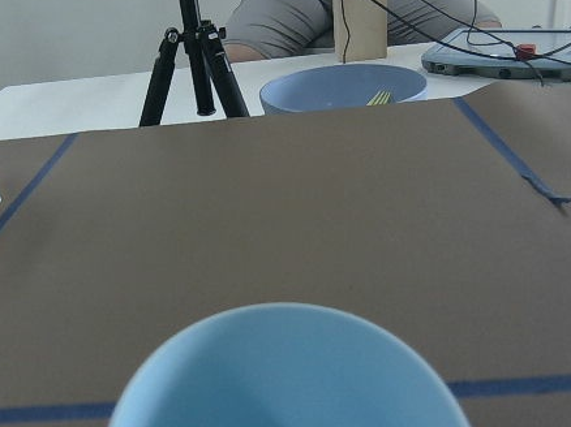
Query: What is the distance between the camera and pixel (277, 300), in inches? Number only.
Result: 13.7
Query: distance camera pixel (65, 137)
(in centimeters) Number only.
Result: 63.0
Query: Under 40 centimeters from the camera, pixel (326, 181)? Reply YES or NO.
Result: NO
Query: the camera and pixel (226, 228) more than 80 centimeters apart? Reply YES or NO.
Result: NO
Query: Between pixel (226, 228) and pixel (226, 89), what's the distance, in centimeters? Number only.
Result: 27.9
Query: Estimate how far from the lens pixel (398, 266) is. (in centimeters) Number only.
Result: 37.0
